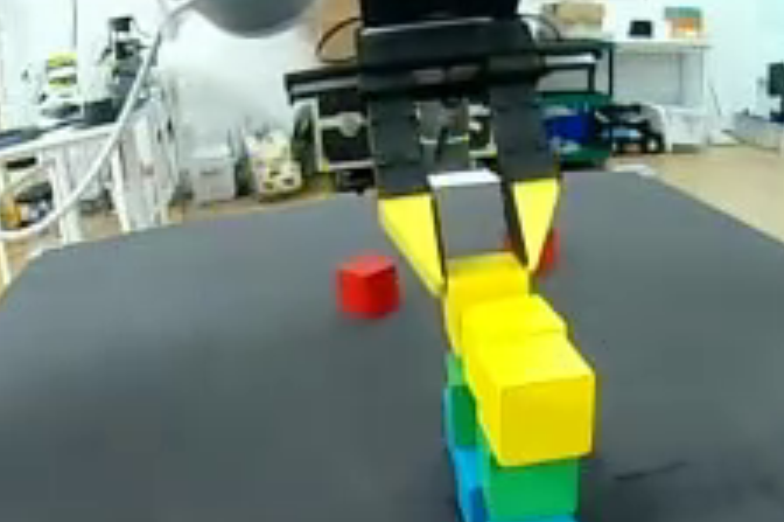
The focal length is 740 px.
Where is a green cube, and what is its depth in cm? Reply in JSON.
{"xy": [519, 492], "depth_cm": 24.3}
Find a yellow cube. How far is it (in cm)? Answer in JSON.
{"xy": [533, 397], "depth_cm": 22.1}
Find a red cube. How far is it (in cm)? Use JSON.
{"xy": [369, 275], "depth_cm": 47.2}
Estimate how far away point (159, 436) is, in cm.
35.4
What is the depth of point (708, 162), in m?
4.208
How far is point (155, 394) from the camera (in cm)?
39.5
